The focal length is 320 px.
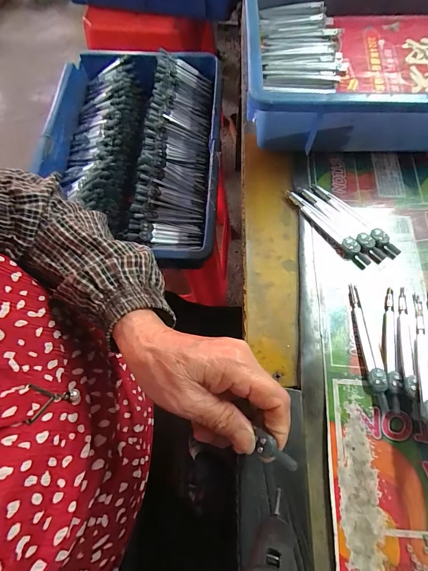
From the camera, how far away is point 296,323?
294 mm

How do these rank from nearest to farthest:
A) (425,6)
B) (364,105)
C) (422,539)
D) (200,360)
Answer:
(200,360)
(422,539)
(364,105)
(425,6)

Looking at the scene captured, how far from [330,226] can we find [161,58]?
48.4cm

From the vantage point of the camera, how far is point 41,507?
0.218 metres

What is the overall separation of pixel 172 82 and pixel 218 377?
559 mm

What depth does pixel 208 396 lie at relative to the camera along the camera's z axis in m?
0.208

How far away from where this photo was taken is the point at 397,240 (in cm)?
32.0

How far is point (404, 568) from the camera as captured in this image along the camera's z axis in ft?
0.732

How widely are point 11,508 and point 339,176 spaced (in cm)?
40.9

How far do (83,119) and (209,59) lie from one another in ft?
0.858

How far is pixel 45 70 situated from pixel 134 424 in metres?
1.805

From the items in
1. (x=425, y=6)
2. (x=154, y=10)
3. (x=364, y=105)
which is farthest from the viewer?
(x=154, y=10)

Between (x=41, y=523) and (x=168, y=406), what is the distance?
12.4 centimetres

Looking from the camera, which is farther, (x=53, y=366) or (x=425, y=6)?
(x=425, y=6)

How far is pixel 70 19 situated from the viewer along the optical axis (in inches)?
62.36

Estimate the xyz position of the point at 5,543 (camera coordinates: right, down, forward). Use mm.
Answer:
(-126, 155, 189)

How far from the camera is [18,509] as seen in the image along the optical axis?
7.95 inches

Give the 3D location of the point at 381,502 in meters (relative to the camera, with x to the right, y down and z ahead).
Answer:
(0.127, 0.164, 0.238)

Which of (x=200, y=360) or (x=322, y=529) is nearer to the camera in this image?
(x=200, y=360)

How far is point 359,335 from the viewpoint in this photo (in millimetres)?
286

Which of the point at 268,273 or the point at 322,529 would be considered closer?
the point at 322,529

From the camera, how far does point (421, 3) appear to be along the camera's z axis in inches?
17.54

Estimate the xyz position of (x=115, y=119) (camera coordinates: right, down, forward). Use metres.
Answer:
(-0.170, -0.287, 0.545)
